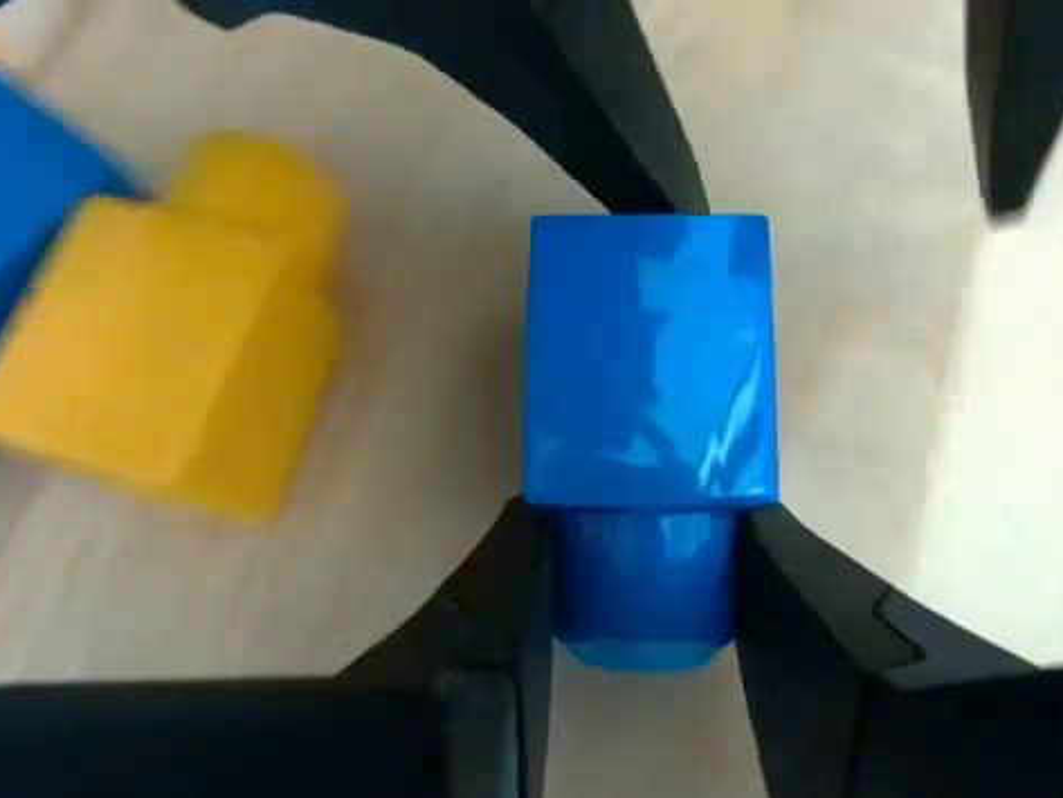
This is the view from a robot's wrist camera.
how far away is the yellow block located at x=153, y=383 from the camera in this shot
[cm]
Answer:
around 8.4 centimeters
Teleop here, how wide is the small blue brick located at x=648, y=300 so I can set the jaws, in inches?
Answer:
around 1.1 inches
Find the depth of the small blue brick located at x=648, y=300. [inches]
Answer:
around 3.3 inches
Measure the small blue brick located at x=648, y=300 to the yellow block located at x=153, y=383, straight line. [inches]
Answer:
around 2.3 inches
